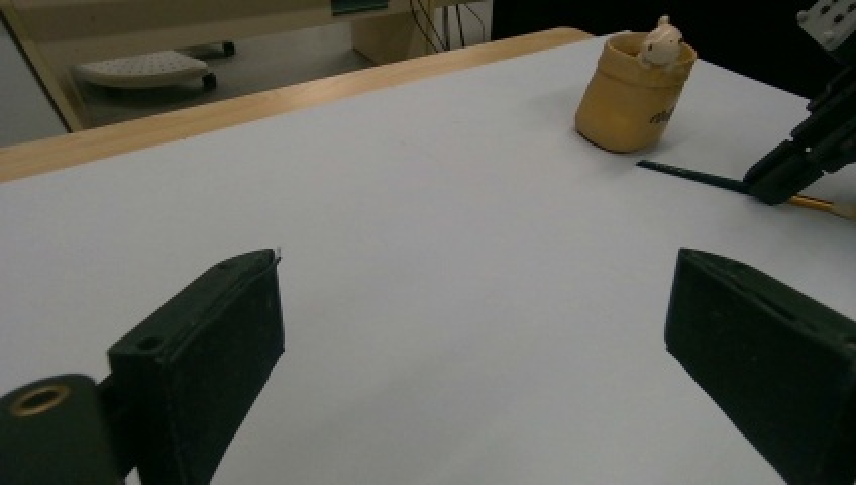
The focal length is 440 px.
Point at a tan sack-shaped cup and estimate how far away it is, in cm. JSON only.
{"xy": [628, 104], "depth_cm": 35.1}
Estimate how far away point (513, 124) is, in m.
0.41
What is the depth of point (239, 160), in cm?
33.9
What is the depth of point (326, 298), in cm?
24.7
